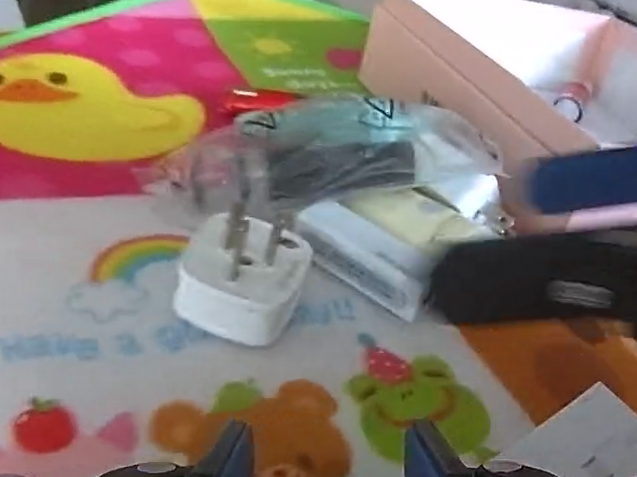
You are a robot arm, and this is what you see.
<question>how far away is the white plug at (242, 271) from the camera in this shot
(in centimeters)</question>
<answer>Roughly 23.2 cm.</answer>
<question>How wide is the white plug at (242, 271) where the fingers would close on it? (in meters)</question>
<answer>Probably around 0.042 m.</answer>
